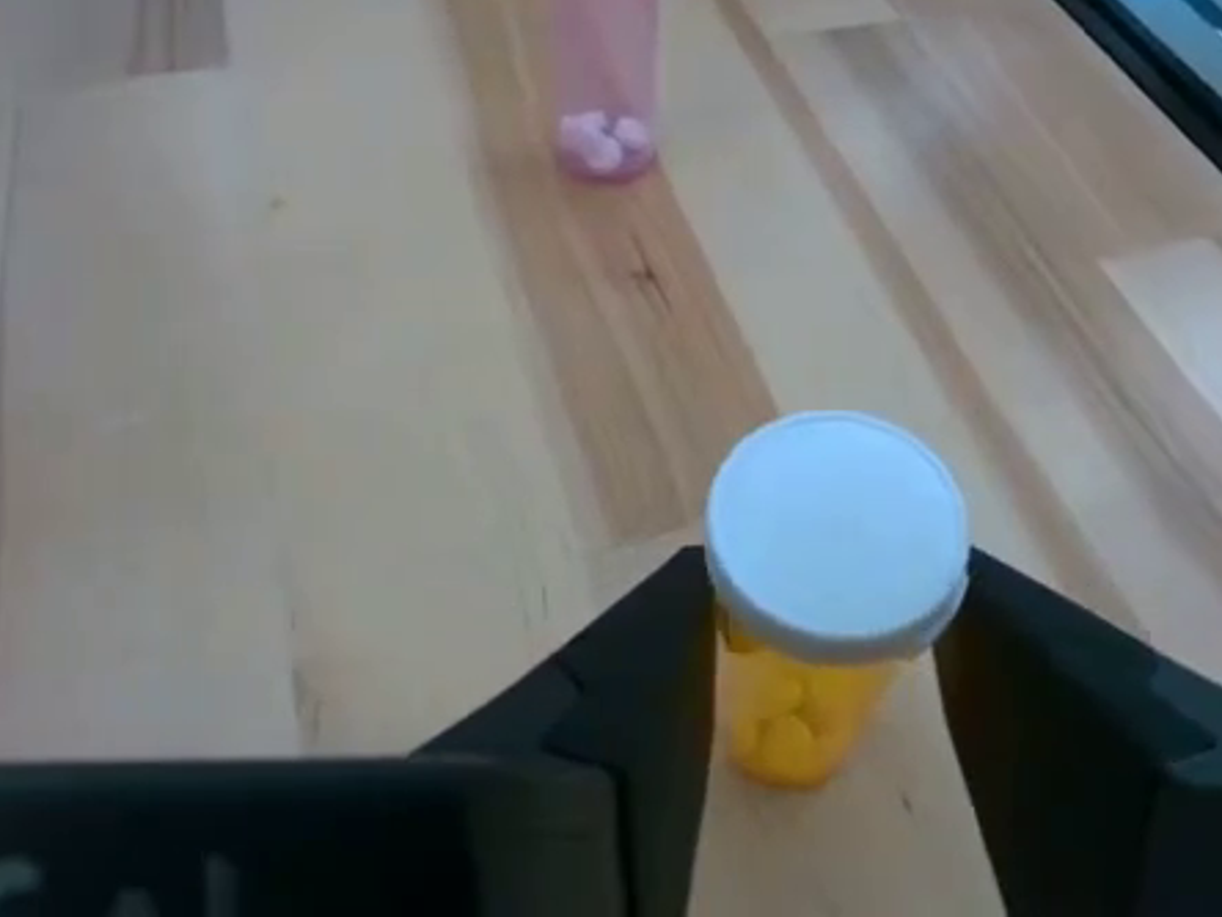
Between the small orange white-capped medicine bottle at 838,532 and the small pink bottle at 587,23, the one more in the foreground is the small orange white-capped medicine bottle.
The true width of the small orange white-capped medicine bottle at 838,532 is 2.3 centimetres.
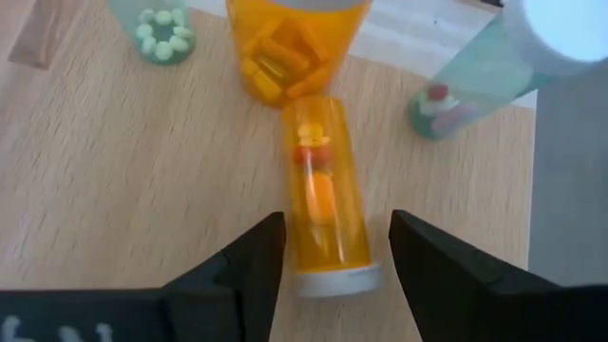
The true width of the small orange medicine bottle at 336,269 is 2.3 centimetres.
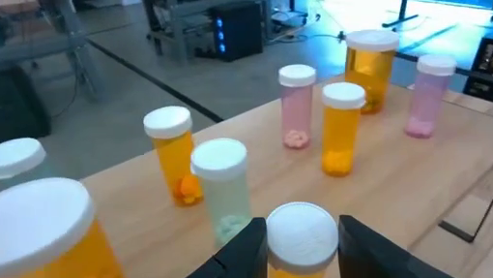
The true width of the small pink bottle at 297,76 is 2.2 centimetres.
